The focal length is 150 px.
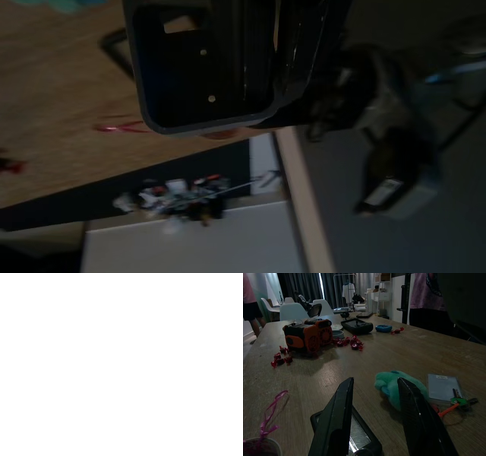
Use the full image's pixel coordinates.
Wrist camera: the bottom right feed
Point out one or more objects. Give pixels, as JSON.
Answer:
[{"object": "clear card holder", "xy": [443, 388]}]

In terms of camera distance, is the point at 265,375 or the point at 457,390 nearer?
the point at 457,390

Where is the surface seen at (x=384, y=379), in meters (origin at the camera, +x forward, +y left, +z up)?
(0.263, -0.034, -0.025)

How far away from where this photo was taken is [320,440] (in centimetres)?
6.5

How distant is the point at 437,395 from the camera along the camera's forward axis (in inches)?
10.72

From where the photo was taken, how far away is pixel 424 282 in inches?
36.89

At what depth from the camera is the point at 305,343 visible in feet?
1.488

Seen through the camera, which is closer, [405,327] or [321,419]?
[321,419]

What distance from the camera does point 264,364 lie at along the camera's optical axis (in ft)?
1.423

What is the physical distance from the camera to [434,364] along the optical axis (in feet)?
1.244

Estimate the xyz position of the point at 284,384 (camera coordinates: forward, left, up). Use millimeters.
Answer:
(339, 180, -44)

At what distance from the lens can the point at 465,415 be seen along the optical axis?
23.0 centimetres

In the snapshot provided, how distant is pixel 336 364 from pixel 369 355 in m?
0.102

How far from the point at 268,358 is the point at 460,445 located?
52.0 centimetres

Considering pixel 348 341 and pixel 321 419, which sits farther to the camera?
pixel 348 341

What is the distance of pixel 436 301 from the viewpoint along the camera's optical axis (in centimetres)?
92.3

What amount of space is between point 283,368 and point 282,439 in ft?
0.791

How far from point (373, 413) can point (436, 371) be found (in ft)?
0.645
